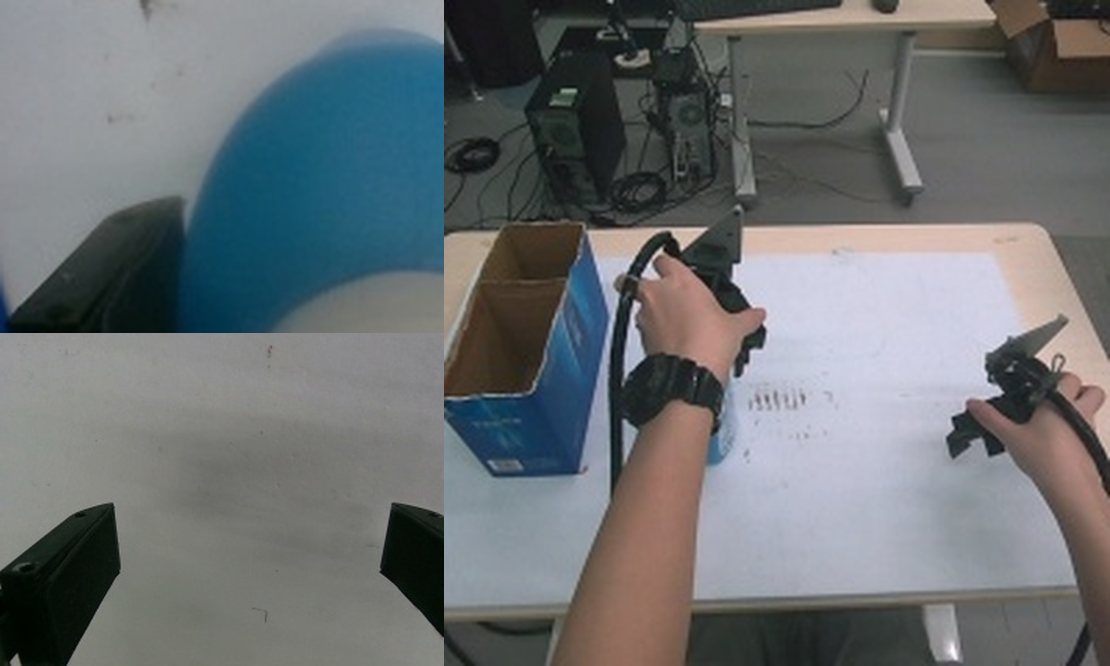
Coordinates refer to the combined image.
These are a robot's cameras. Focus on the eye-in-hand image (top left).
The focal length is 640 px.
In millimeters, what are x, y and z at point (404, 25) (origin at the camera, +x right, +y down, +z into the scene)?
(63, -49, 213)

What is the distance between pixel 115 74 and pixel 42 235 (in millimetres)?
69

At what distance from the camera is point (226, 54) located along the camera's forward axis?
22.8 centimetres

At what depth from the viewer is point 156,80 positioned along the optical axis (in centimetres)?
23.6

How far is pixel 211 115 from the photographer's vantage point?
0.767 feet

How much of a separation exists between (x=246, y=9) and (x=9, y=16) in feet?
0.279

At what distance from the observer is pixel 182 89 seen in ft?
0.768

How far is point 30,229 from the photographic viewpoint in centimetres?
25.8

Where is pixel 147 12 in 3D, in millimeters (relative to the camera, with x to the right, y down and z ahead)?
(-25, -53, 232)

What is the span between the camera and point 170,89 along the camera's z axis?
23.5cm

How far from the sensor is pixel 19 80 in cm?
24.7

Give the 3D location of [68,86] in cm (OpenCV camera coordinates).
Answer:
(-5.4, -2.9, 24.3)

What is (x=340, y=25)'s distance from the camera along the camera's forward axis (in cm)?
21.7

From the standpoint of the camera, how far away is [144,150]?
242mm
